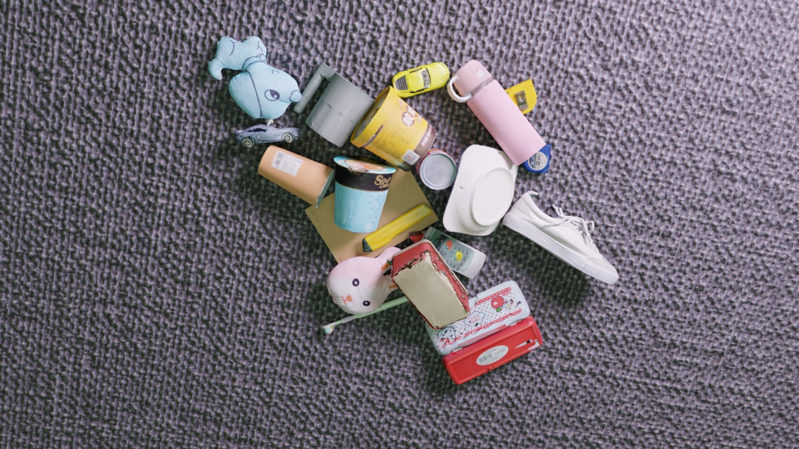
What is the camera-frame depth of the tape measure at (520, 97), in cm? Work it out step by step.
Opposite edges: (518, 83), (530, 111)
True size across the view ≈ 5.6 cm
Size in the image = √((530 - 518)² + (111 - 83)²) = 30 px
Focal length ≈ 570 px
Distance = focal length × true size / size in the image = 570 × 5.6 / 30 = 106.4 cm
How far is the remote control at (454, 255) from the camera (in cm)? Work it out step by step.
Opposite edges: (423, 237), (482, 267)
True size across the view ≈ 12.6 cm
Size in the image = √((482 - 423)² + (267 - 237)²) = 66 px
Distance = focal length × true size / size in the image = 570 × 12.6 / 66 = 108.8 cm
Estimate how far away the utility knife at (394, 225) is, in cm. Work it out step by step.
Opposite edges: (362, 248), (430, 207)
True size across the view ≈ 14.9 cm
Size in the image = √((430 - 362)² + (248 - 207)²) = 79 px
Distance = focal length × true size / size in the image = 570 × 14.9 / 79 = 107.5 cm
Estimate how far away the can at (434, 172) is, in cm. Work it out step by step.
Opposite edges: (422, 158), (452, 184)
True size across the view ≈ 7.2 cm
Size in the image = √((452 - 422)² + (184 - 158)²) = 40 px
Distance = focal length × true size / size in the image = 570 × 7.2 / 40 = 102.6 cm
